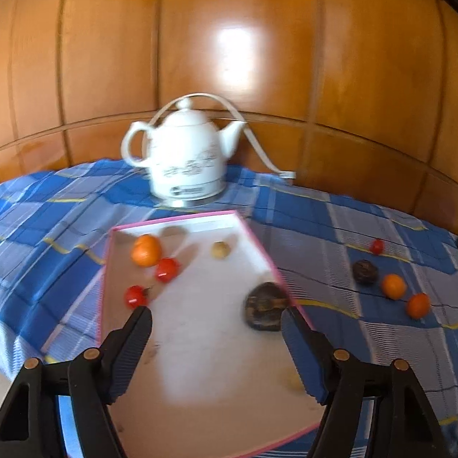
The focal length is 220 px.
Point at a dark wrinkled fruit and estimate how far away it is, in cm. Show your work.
Pixel: (263, 310)
Edge pixels: (256, 330), (275, 283)
Span in the image = sqrt((275 - 256)**2 + (330 - 283)**2) = 51 px
True span ~ 5.0 cm
Depth = focal length * true span / span in the image = 220 * 5.0 / 51 = 21.6 cm
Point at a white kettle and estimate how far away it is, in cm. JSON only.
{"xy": [187, 161], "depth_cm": 35.9}
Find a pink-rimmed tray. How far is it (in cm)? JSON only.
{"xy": [199, 323], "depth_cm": 22.2}
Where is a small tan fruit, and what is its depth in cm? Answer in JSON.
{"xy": [220, 249], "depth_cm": 28.6}
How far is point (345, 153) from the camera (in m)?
0.458
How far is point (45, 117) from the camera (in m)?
0.534
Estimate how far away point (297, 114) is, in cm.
43.4
